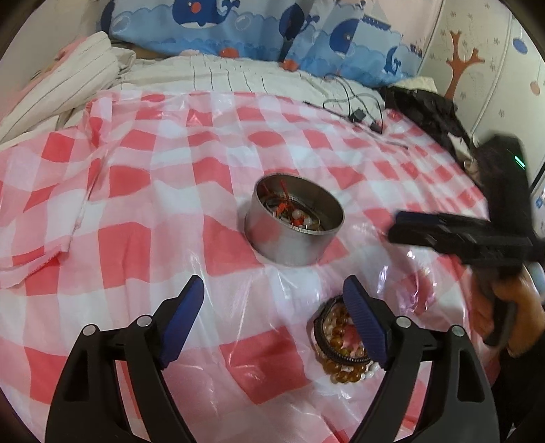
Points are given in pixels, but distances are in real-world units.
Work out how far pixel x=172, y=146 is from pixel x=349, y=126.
Roughly 45.4 cm
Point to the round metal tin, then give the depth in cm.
x=283, y=243, 19.0 cm
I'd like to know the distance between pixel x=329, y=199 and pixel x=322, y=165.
Roughly 12.4 cm
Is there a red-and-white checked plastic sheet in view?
Yes
